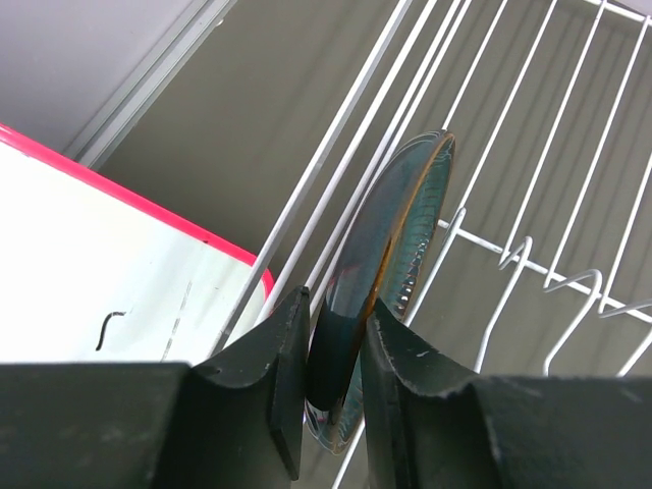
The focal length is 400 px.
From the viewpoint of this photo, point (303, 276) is twenty-four centimetres away.
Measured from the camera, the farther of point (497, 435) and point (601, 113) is point (601, 113).
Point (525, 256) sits twenty-four centimetres from the camera.
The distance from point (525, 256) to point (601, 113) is eleven centimetres.
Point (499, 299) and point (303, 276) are twelve centimetres apart.
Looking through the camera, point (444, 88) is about twenty-six centimetres away.
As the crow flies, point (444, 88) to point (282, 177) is twelve centimetres.
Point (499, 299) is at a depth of twenty-four centimetres.
